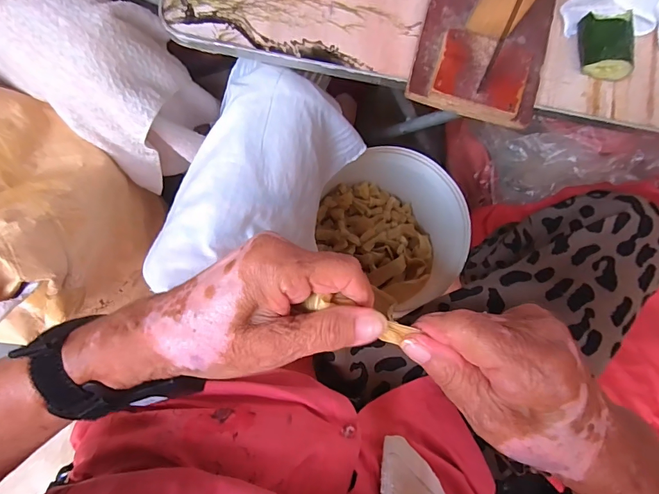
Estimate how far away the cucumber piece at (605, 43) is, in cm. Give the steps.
Edge pixels: (605, 16), (605, 81)
Actual span ~ 6.1 cm
Span in pixels = 81 - 16 = 65 px
Focal length ~ 390 px
Depth = focal length * actual span / span in pixels = 390 * 6.1 / 65 = 36.6 cm
